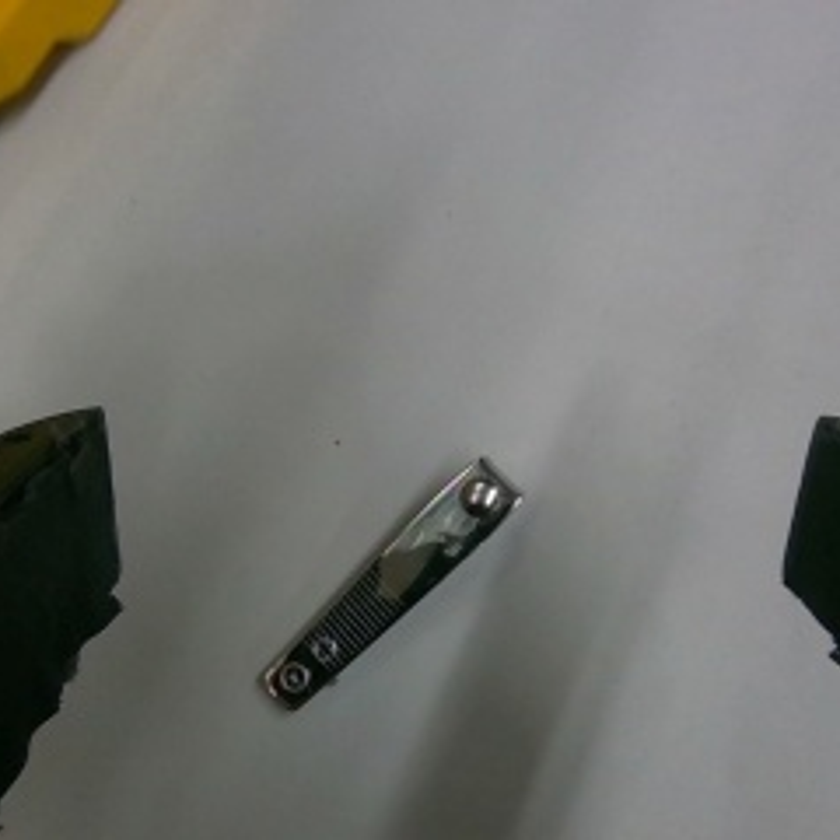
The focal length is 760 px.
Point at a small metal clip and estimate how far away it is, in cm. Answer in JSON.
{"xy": [477, 498], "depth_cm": 14.1}
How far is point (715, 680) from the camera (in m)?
0.139
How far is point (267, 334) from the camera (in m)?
0.160
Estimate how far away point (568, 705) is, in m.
0.138
